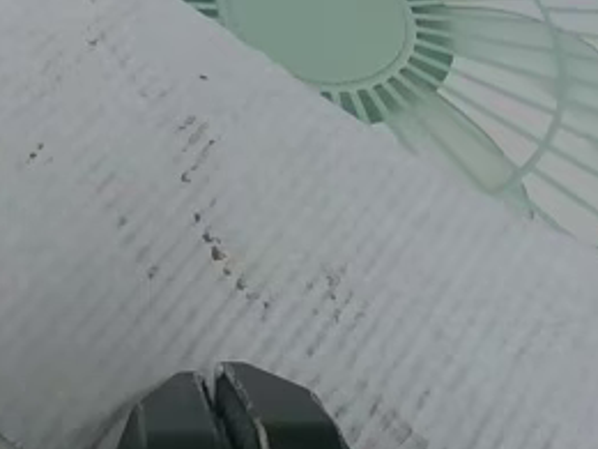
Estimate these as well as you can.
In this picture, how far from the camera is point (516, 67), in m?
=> 0.149
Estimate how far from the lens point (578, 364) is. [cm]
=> 11.5
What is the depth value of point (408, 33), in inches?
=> 5.8
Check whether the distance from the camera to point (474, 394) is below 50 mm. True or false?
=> false
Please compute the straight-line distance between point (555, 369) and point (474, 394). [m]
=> 0.012
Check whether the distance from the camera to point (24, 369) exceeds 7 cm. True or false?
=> true
